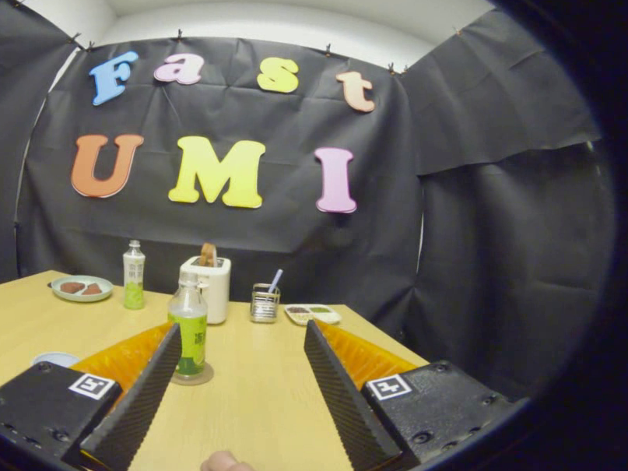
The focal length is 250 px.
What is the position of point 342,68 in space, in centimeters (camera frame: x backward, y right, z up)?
(-103.3, 23.0, 98.9)

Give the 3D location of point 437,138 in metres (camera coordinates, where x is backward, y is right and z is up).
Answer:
(-0.906, 0.569, 0.453)

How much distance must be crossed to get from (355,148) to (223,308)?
33.93 inches

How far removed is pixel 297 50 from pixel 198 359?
4.865 ft

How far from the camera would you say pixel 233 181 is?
87.0 centimetres

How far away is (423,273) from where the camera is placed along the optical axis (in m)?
0.994

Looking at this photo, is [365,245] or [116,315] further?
[365,245]

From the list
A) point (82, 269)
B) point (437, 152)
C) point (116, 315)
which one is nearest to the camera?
point (116, 315)

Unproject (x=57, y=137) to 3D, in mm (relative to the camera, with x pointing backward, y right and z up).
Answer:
(-542, -1047, 491)

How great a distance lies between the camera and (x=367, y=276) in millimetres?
1007

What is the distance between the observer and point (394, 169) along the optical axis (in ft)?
3.395

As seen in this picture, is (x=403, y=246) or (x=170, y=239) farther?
(x=403, y=246)

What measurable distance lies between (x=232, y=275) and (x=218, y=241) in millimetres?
151

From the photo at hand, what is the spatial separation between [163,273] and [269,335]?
48.3 centimetres

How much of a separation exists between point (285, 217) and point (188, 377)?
27.80 inches

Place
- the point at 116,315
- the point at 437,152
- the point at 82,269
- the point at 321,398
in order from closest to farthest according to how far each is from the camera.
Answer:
the point at 321,398, the point at 116,315, the point at 82,269, the point at 437,152

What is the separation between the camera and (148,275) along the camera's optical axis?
29.24 inches

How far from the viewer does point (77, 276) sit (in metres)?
0.549

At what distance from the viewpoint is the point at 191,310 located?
31.7 centimetres

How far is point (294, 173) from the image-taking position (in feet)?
3.086

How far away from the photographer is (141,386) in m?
0.062

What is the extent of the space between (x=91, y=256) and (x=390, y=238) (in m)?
1.186

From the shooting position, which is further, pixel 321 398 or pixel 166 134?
pixel 166 134
